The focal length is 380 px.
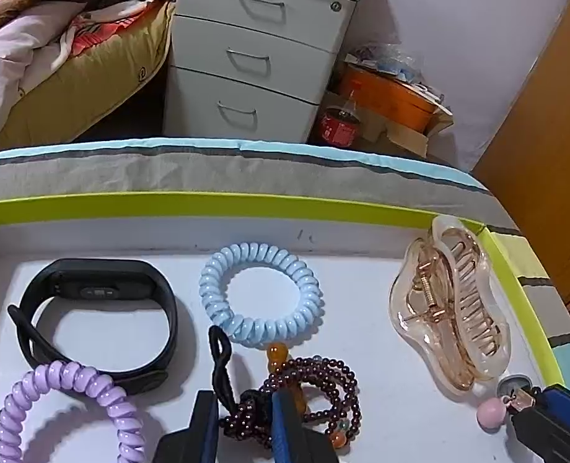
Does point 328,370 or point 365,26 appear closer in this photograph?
point 328,370

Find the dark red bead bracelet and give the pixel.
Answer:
(344, 387)

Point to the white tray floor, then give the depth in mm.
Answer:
[404,453], 133 mm

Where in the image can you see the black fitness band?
(100, 317)

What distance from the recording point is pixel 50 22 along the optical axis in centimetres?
52.5

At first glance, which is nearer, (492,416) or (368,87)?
(492,416)

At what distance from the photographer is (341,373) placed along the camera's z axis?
142mm

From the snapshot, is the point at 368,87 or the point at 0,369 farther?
the point at 368,87

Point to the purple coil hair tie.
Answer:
(69, 428)

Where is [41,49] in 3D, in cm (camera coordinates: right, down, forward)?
(-40.7, -34.9, 51.9)

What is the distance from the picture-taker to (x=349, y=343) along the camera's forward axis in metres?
0.163

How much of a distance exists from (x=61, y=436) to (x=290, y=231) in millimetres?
133

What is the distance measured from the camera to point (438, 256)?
0.171 metres

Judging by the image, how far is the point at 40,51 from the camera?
51.7 centimetres

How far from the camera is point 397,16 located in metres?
1.058

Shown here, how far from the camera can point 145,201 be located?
0.496 ft

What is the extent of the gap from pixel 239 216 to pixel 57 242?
0.271 ft

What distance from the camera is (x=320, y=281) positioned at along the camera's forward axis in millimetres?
183

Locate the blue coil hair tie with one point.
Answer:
(261, 292)

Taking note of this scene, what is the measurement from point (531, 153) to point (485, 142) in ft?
1.146

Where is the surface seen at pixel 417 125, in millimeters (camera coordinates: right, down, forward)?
(395, -325, 1066)

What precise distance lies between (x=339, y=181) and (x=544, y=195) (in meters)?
0.847
